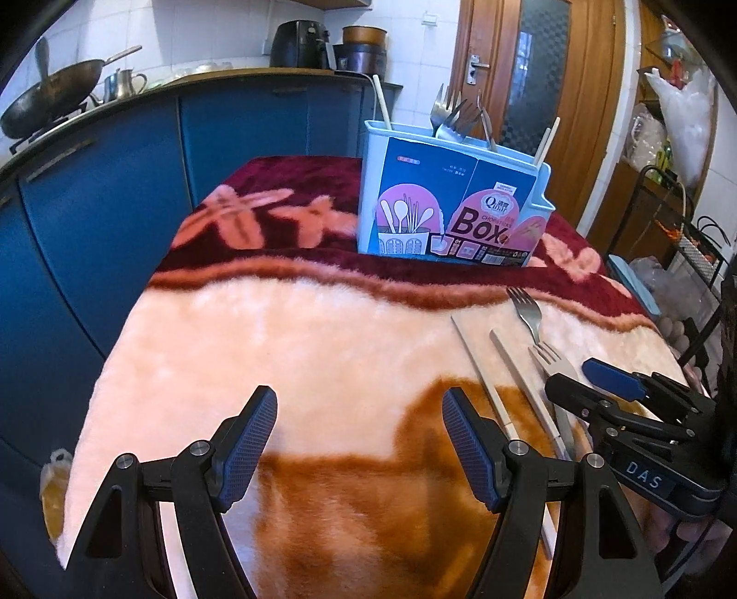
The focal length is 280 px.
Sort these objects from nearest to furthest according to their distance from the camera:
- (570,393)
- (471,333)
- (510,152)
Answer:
(570,393) < (471,333) < (510,152)

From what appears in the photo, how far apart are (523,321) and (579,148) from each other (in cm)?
146.7

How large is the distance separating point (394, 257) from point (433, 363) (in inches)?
4.41

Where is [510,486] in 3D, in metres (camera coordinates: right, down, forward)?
(0.041, 0.047, 0.060)

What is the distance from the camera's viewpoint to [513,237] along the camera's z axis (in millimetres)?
230

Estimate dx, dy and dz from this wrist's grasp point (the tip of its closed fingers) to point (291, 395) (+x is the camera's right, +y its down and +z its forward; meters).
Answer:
(-0.039, 0.009, 0.017)

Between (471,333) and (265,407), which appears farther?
(471,333)

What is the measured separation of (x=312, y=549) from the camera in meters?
0.09

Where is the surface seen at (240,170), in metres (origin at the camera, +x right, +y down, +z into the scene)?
(-0.200, -0.237, 0.393)

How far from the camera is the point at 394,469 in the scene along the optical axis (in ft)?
0.41

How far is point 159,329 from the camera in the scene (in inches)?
6.64

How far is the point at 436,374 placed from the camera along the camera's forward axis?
0.541 ft

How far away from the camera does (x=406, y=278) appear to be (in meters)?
0.22

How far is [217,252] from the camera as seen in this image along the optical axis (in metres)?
0.24

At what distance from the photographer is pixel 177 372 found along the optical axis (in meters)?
0.15

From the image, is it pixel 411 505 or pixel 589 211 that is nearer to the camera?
pixel 411 505

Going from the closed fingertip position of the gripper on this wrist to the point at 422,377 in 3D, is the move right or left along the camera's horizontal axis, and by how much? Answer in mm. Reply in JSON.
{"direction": "right", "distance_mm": 36}

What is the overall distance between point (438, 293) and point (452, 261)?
2.14 inches

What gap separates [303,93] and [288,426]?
95.4cm

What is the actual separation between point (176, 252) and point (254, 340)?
0.17m

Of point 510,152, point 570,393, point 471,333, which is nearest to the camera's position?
point 570,393

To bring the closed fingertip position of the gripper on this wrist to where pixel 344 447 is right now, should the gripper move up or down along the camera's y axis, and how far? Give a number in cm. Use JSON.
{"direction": "down", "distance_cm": 3.1}

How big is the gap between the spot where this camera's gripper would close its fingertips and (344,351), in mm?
44

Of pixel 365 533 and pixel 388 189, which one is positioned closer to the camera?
pixel 365 533

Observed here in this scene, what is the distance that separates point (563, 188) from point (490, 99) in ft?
1.95

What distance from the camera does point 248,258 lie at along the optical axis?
0.23 meters

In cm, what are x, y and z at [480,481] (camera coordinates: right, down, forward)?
(3.5, 5.0, 7.0)
